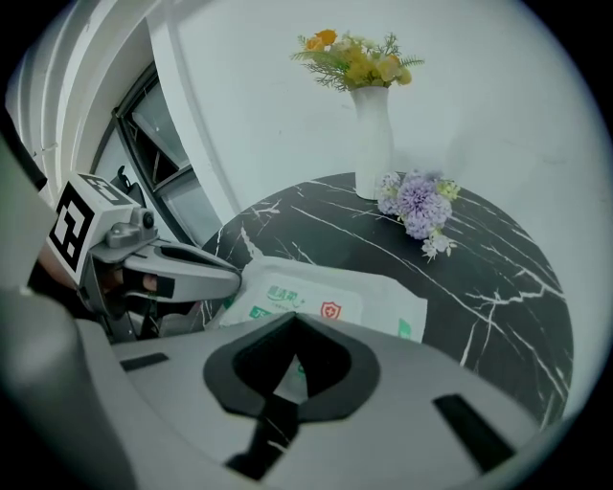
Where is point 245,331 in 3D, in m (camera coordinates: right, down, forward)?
(-0.033, 0.051, 0.075)

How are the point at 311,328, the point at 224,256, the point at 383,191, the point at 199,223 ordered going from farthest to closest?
the point at 199,223 → the point at 224,256 → the point at 383,191 → the point at 311,328

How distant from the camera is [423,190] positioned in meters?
0.174

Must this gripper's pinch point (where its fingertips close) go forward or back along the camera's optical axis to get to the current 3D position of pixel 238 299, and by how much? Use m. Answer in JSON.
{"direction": "forward", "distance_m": 0.029}

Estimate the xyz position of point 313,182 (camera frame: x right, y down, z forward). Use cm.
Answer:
(4.5, -23.0, 49.9)

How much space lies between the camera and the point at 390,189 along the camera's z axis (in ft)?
0.748

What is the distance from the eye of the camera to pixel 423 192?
6.83 inches

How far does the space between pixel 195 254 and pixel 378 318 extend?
18.5cm

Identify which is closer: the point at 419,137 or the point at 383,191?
the point at 383,191

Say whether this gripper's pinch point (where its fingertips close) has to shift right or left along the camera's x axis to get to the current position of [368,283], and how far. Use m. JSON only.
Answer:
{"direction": "right", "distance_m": 0.067}

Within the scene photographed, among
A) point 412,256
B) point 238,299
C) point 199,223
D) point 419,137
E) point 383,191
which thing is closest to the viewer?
point 238,299

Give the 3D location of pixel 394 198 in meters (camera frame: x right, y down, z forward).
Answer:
(0.168, -0.085, 0.228)

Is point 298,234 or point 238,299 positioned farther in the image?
point 298,234

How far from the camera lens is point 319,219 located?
301 mm

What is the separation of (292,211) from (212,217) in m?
1.126

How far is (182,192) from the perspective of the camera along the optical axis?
100.2 cm

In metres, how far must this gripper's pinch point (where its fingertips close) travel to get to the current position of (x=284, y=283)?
0.032

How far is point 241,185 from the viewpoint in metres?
0.602

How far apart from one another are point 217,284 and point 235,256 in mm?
161

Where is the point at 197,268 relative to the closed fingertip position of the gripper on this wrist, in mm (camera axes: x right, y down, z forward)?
(-84, -33, 4)

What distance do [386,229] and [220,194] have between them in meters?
0.667

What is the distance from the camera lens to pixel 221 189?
1.904 ft

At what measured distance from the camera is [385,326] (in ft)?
0.297

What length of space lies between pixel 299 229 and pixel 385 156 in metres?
0.240

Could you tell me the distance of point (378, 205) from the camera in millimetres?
260

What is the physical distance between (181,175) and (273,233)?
1.165 meters

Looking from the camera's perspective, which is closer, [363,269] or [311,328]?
[311,328]
